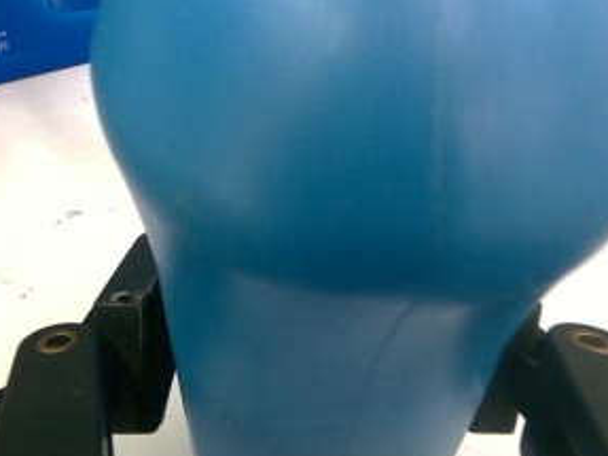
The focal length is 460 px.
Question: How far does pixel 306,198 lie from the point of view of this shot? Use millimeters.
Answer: 41 mm

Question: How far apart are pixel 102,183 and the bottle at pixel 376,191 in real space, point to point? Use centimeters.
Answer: 27 cm

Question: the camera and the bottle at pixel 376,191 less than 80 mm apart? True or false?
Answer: true

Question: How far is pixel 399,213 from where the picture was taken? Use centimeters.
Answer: 4 cm

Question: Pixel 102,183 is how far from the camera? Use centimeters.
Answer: 27 cm

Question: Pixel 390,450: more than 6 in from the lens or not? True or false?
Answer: false

